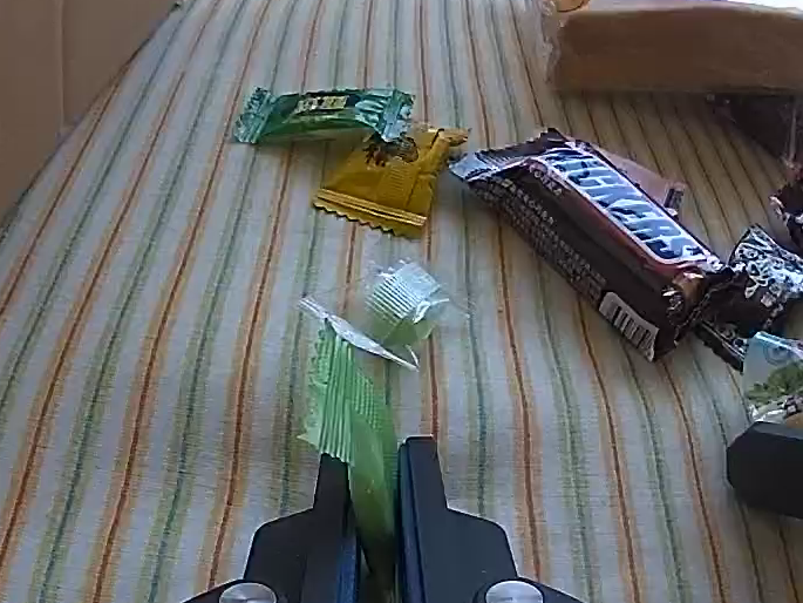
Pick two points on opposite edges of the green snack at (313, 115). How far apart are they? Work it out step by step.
Physical span ≈ 4.8 cm
Opposite edges: (239, 115), (410, 115)
Span in pixels = 410 - 239 = 171 px
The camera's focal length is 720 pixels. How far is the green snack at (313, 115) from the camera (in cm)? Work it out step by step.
Depth = focal length * physical span / span in pixels = 720 * 4.8 / 171 = 20.2 cm
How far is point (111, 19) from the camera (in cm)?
18.1
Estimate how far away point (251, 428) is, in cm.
12.9
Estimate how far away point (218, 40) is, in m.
0.23
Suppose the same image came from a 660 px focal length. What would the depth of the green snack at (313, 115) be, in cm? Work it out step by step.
Depth = focal length * physical span / span in pixels = 660 * 4.8 / 171 = 18.5 cm
